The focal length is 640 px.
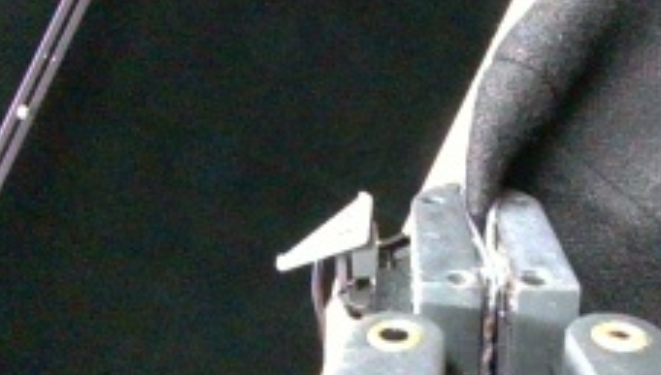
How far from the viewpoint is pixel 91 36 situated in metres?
1.234

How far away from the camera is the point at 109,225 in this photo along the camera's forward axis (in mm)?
1347

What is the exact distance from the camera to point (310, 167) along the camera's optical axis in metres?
1.442

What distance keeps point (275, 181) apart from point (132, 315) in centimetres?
41.6

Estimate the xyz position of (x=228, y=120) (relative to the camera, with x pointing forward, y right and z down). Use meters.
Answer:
(1.357, -0.205, -0.139)

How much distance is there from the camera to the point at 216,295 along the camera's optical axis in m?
1.464

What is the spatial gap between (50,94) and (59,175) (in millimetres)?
157

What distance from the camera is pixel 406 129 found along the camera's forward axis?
148.8cm

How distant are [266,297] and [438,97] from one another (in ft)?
2.037

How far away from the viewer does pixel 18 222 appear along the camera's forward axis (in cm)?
129.2

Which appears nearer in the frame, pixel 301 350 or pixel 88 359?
pixel 88 359

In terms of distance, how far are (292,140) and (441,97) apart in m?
0.372

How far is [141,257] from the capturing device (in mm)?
1387

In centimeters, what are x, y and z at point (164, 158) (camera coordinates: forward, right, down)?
(133.9, -32.9, -5.9)

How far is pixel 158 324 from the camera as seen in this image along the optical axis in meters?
1.441

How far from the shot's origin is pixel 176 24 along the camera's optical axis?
1.272 meters

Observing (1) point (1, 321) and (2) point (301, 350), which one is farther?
(2) point (301, 350)

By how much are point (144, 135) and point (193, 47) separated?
0.199m

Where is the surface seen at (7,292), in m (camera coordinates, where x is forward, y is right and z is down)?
(1.324, -0.623, 0.205)

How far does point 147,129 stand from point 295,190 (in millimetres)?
337
